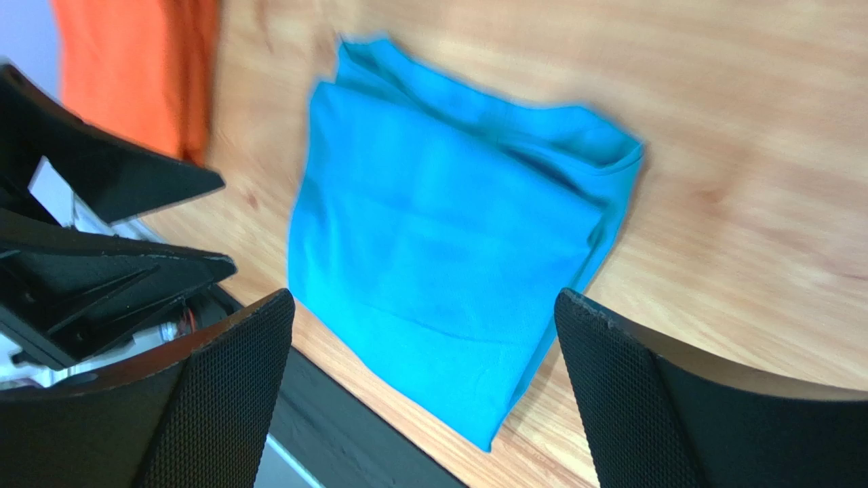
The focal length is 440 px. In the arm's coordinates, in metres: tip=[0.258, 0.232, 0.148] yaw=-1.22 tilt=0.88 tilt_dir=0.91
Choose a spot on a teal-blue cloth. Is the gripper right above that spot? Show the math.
Teal-blue cloth: at (459, 211)
Where the gripper would land: (544, 241)
Gap right in the picture: about -0.053 m
Gap up in the picture: about 0.015 m
Picture right, in the arm's axes = (cos(yaw), sin(yaw)) = (cos(-1.22), sin(-1.22)) = (0.344, -0.939)
Picture up, in the arm's axes = (-sin(yaw), cos(yaw)) = (0.939, 0.344)
Move = gap right * picture right + gap up * picture up = -0.053 * (0.344, -0.939) + 0.015 * (0.939, 0.344) = (-0.004, 0.055) m
Target = tip + move = (0.258, 0.232) + (-0.004, 0.055) = (0.254, 0.287) m
Length of the move = sqrt((-0.004)^2 + 0.055^2) = 0.055 m
Lined up (within 0.02 m)? 0.055 >= 0.02, so no
